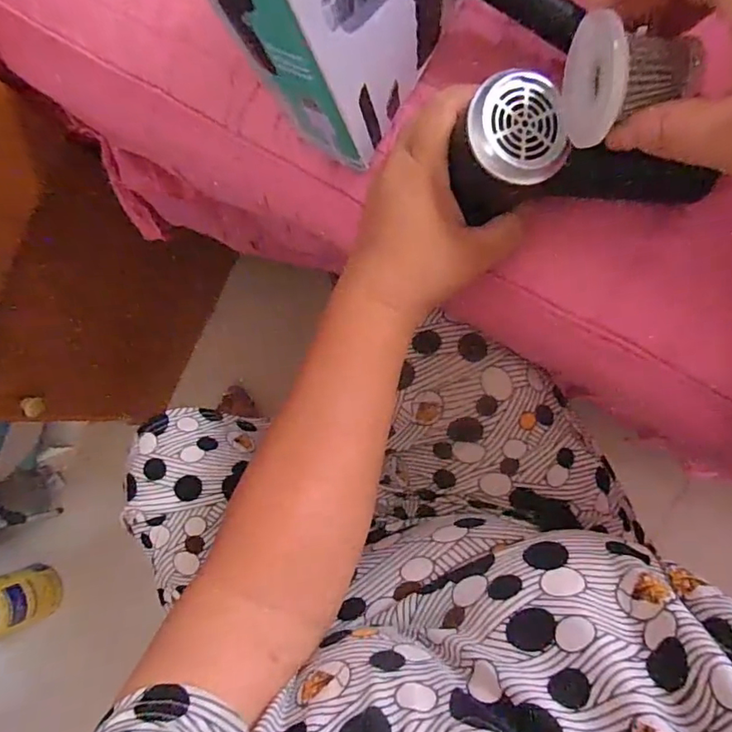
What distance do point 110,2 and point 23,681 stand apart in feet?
4.692

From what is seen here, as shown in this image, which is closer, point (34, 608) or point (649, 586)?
point (649, 586)

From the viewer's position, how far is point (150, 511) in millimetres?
425

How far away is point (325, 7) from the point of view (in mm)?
237

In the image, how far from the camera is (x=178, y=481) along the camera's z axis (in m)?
0.429

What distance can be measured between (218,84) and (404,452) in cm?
29.6

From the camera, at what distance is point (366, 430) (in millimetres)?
302

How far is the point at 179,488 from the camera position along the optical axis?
1.403 feet

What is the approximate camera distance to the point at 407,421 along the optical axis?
16.25 inches

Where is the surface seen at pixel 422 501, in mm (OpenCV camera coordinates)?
(46, 111, 417)

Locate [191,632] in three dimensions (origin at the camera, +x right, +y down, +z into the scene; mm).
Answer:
(-86, 133, 250)

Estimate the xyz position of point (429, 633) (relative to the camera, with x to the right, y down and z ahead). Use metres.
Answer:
(0.035, 0.145, 0.271)

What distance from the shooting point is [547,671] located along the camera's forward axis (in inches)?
8.69

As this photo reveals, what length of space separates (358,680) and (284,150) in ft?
1.086

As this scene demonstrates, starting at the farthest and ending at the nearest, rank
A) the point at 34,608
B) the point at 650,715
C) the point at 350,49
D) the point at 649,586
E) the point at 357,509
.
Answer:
the point at 34,608 → the point at 357,509 → the point at 350,49 → the point at 649,586 → the point at 650,715

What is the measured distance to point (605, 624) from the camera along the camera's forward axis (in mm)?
229

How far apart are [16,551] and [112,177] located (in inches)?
29.50

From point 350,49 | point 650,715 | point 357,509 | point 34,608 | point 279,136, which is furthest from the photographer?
point 34,608

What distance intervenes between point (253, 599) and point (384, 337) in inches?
6.23

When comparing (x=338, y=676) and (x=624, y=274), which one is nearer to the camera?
(x=338, y=676)

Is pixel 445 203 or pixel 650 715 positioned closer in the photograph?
pixel 650 715

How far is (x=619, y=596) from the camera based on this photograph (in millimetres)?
246

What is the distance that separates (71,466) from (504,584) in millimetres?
980
